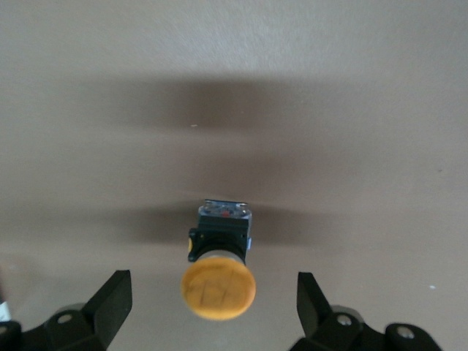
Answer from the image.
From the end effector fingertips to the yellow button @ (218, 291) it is 0.025m.
